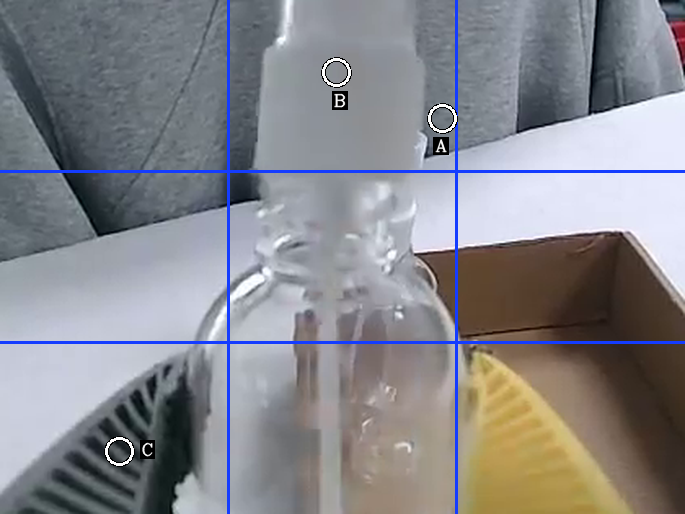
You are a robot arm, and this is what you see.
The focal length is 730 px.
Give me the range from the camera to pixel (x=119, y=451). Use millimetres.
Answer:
roughly 98mm
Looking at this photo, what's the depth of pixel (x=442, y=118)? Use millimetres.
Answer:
roughly 588mm
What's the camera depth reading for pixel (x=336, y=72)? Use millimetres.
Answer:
roughly 90mm
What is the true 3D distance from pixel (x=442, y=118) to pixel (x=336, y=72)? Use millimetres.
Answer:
roughly 512mm
